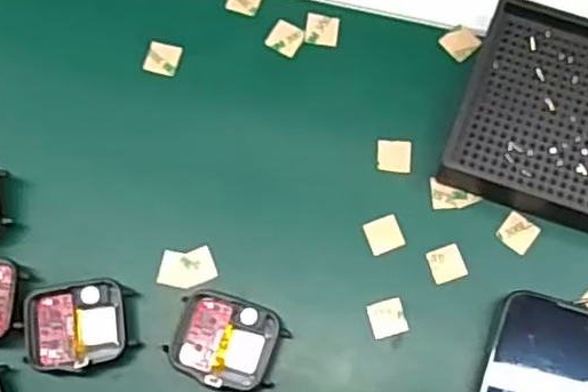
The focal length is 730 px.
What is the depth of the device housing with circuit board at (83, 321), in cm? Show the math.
Opposite edges: (23, 327), (128, 327)
Actual size ≈ 4.6 cm
Apparent size = 128 - 23 = 105 px
Distance from the camera = focal length * actual size / apparent size = 730 * 4.6 / 105 = 32.0 cm
